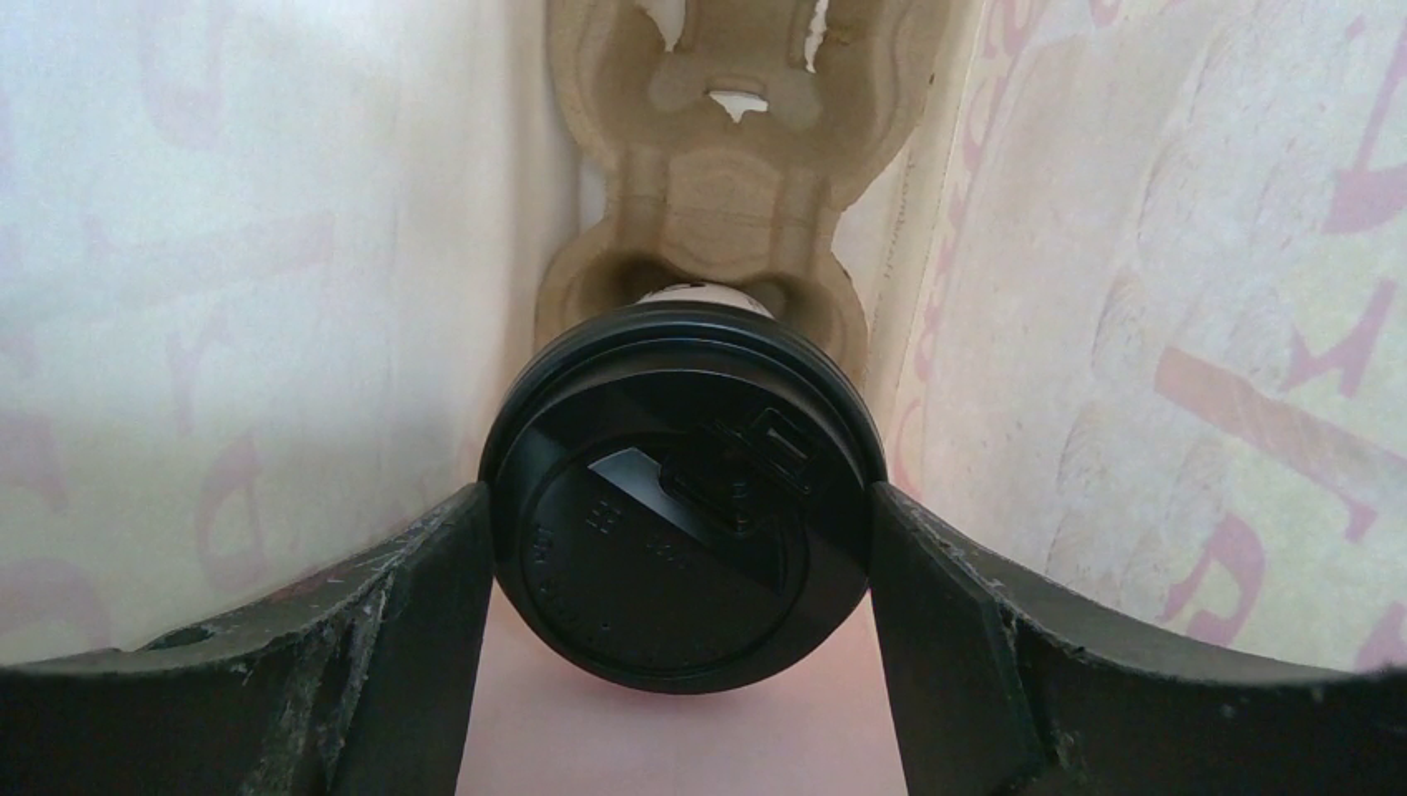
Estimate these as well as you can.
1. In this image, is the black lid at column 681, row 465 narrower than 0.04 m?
no
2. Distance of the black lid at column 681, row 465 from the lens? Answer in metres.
0.127
